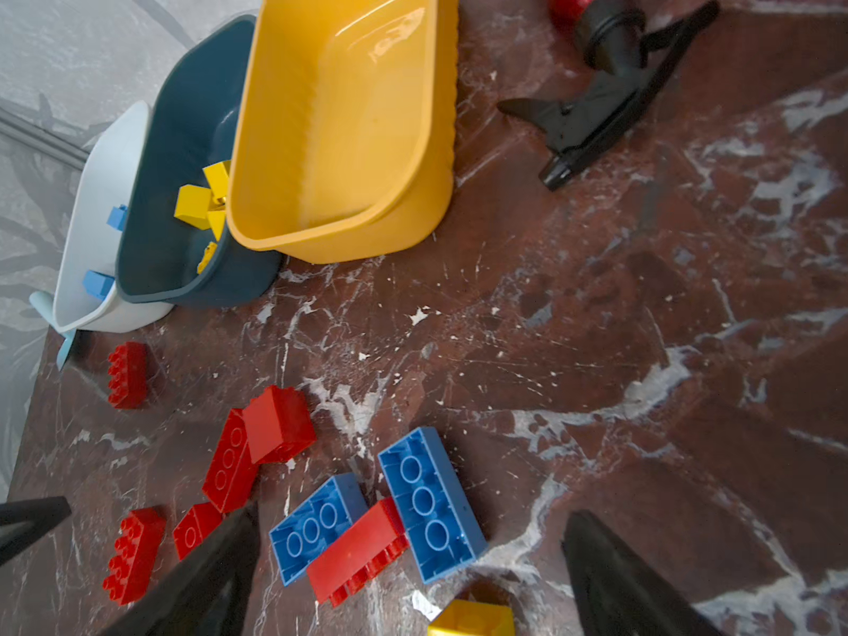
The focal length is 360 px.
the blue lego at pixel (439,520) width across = 3.6 centimeters
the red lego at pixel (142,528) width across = 3.4 centimeters
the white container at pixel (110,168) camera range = 47.4 centimeters
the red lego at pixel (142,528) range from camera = 31.5 centimeters
